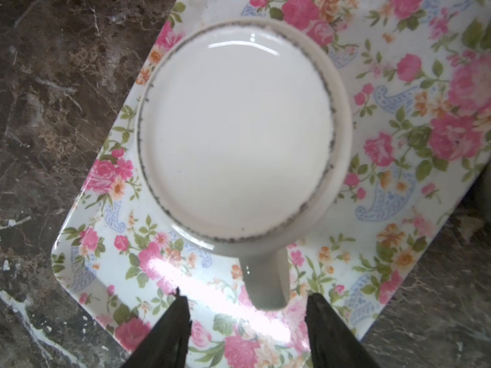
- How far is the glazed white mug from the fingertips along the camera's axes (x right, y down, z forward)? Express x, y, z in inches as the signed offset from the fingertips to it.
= (0.0, -2.7, -0.8)
